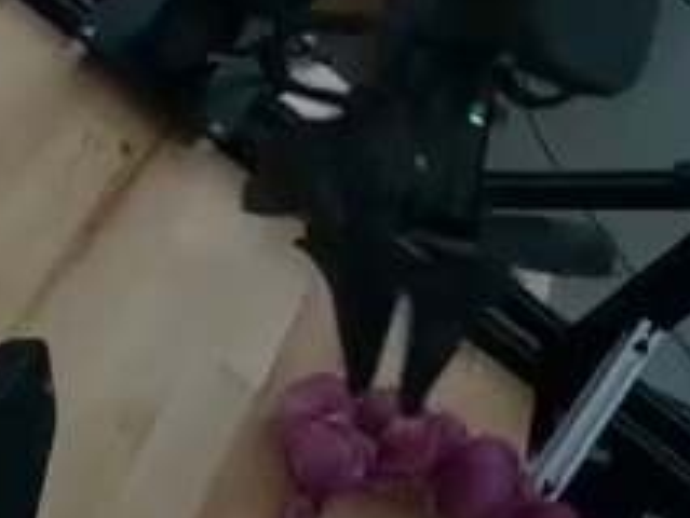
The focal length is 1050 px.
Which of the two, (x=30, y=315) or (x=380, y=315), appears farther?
(x=30, y=315)

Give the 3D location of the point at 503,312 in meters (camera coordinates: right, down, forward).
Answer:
(0.125, 0.042, 0.843)

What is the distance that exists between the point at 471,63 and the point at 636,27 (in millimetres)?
68

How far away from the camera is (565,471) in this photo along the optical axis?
2.400 ft

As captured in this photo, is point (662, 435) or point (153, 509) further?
point (662, 435)

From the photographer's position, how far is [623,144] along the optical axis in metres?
3.40

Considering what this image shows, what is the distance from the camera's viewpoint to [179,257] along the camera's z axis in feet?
2.18

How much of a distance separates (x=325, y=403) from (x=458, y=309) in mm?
182

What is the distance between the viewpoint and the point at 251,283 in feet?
2.27

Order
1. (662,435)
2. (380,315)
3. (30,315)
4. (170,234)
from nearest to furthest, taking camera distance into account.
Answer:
(380,315) < (30,315) < (170,234) < (662,435)

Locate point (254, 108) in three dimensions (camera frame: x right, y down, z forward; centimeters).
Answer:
(-6.5, -10.8, 74.5)

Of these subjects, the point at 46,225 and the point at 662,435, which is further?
the point at 662,435

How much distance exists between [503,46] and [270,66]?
34.2 cm

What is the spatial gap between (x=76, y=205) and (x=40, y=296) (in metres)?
0.08

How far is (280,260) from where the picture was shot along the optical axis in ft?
2.38

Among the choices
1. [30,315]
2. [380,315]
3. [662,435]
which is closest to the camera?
[380,315]

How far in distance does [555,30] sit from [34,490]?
1.087ft

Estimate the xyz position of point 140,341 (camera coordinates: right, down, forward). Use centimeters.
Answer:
(-11.8, 4.7, 60.3)

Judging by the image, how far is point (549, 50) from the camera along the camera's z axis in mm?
395

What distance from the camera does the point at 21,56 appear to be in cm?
68.5

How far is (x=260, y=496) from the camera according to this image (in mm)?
590

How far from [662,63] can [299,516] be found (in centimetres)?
381.8

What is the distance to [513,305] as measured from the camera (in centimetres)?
83.7
